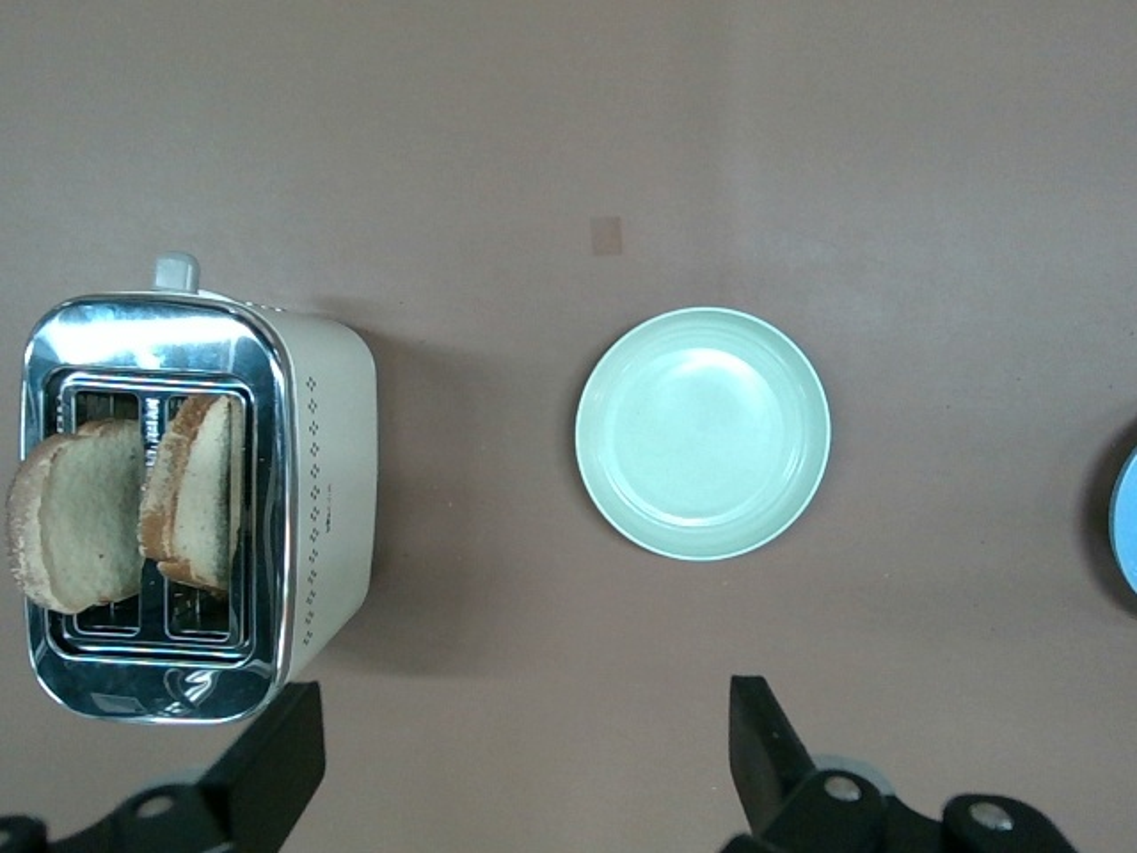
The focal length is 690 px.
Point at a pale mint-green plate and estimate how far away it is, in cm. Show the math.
Pixel: (704, 409)
Endpoints: (576, 433), (830, 433)
Apparent size = 830 - 576 = 254 px
Actual size ≈ 20.0 cm
Depth = focal length * actual size / apparent size = 690 * 20.0 / 254 = 54.3 cm
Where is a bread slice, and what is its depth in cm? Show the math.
Pixel: (77, 487)
Endpoints: (76, 434), (76, 612)
Apparent size = 612 - 434 = 178 px
Actual size ≈ 9.5 cm
Depth = focal length * actual size / apparent size = 690 * 9.5 / 178 = 36.8 cm
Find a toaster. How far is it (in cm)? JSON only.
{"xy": [174, 653], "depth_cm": 39.5}
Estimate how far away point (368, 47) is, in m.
0.534
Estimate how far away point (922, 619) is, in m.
0.574
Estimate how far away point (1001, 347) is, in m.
0.553
